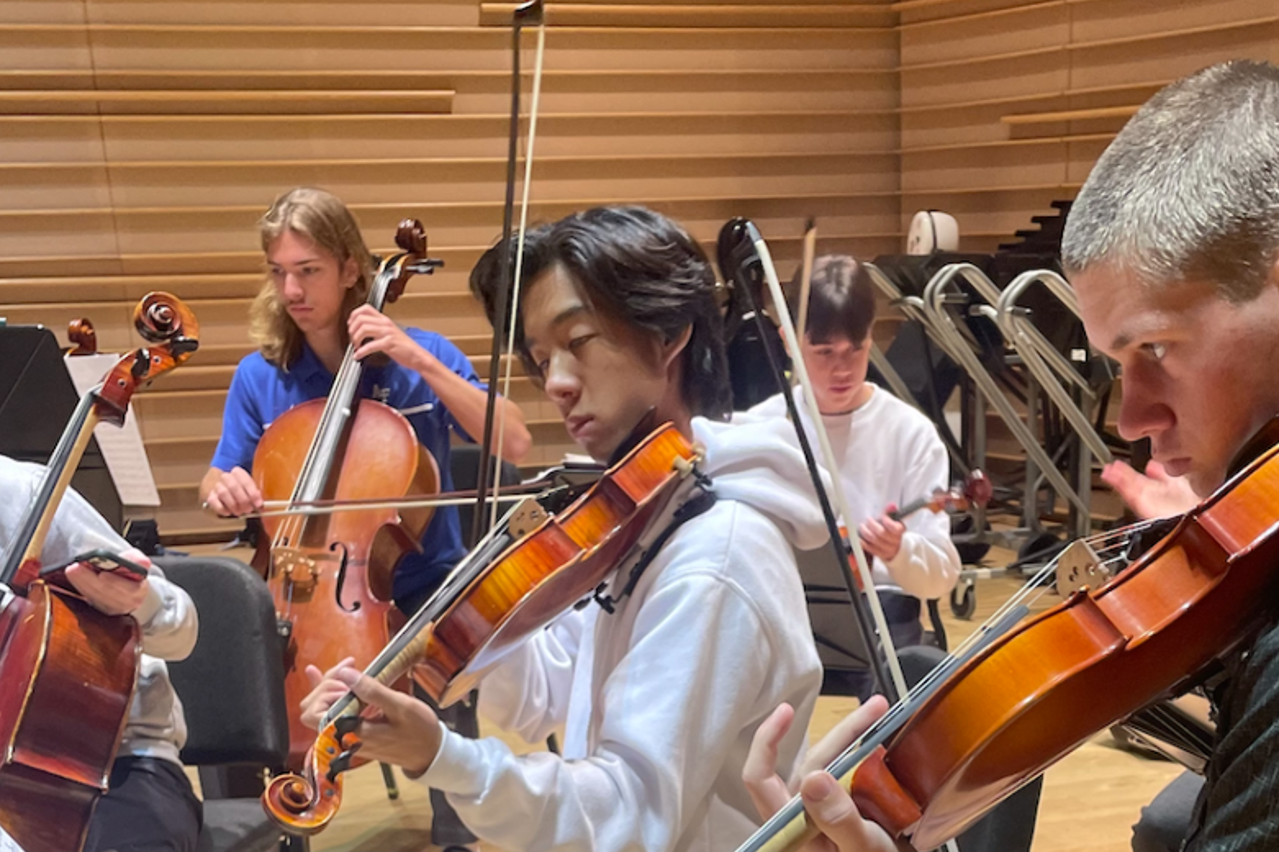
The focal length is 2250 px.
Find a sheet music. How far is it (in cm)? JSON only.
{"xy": [117, 438], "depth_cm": 382.9}
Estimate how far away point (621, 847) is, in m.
1.994
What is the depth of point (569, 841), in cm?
197.4
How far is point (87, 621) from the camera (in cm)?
238.4
